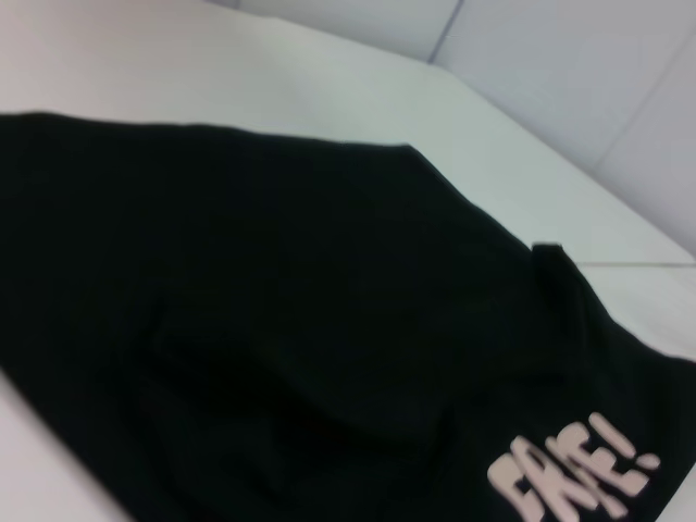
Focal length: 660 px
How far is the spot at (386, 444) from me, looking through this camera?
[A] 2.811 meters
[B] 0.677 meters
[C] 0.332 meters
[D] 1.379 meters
C
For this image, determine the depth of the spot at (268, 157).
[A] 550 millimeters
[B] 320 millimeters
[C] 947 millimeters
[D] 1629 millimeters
A
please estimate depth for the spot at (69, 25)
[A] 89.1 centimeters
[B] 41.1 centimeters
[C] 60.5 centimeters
C
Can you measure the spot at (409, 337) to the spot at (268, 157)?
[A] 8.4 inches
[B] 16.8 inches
A
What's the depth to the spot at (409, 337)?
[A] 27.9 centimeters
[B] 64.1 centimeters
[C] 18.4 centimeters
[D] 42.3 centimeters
D
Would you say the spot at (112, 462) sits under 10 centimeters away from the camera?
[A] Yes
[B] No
B
